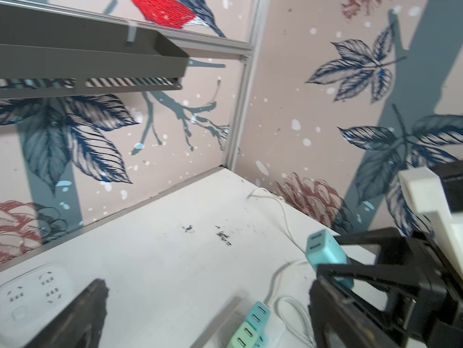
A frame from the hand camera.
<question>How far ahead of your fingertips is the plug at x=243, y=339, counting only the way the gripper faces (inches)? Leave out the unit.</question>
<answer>5</answer>
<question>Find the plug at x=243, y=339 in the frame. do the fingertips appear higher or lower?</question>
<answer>higher</answer>
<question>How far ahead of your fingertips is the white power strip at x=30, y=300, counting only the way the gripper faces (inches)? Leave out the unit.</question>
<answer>7</answer>
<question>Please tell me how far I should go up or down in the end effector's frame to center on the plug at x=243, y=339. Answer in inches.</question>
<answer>down: 10</answer>
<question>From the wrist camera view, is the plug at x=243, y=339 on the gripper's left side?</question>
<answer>no</answer>
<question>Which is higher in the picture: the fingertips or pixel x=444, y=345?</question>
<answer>the fingertips</answer>
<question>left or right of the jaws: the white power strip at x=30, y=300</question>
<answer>left</answer>
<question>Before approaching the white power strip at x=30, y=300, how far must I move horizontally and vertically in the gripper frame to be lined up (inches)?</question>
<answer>left: 11 / down: 10</answer>
